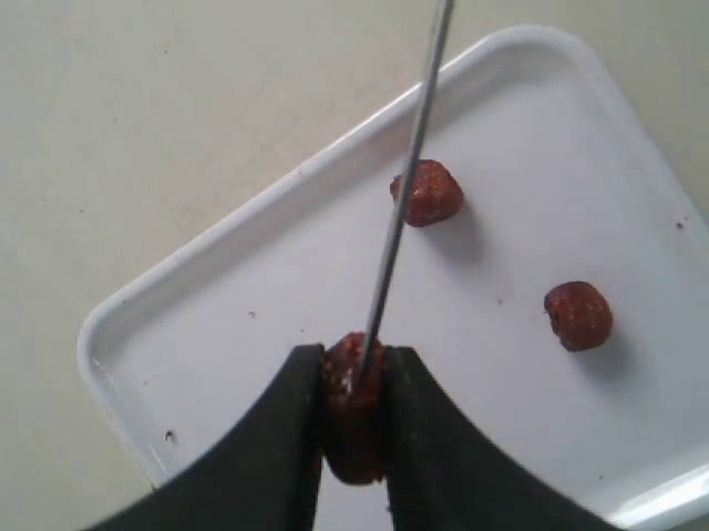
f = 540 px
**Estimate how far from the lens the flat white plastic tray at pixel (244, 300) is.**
The camera is 247 mm from the flat white plastic tray at pixel (244, 300).

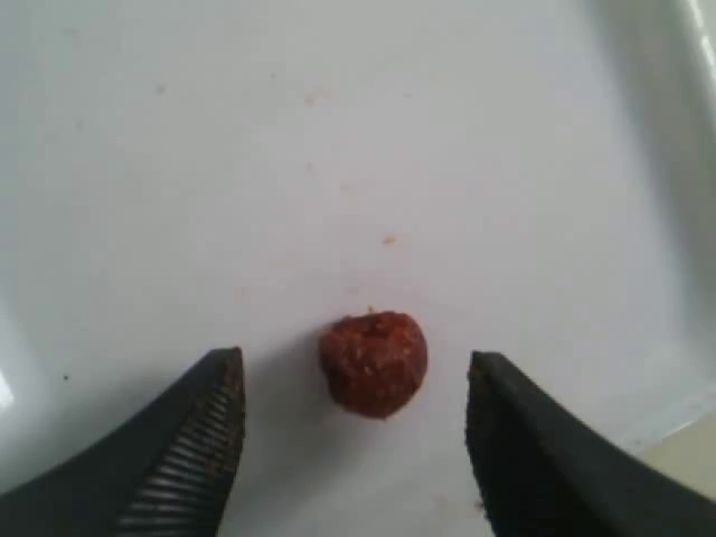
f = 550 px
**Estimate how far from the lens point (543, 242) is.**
The camera is 143 mm from point (543, 242).

